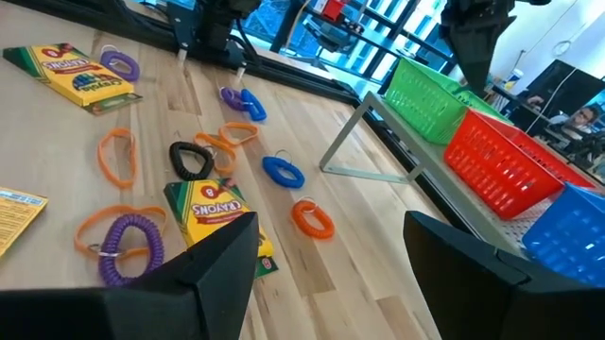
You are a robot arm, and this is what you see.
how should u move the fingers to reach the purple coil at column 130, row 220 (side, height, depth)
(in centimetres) 15.0 cm left; 6.5 cm down; 11.0 cm forward
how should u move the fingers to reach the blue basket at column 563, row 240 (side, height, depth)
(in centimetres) 17.9 cm right; 7.2 cm down; 9.5 cm forward
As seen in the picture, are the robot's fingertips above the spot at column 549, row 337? yes
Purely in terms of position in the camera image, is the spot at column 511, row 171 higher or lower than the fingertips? higher
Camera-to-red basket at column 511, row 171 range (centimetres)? 27.3 cm
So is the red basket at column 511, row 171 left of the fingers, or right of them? right
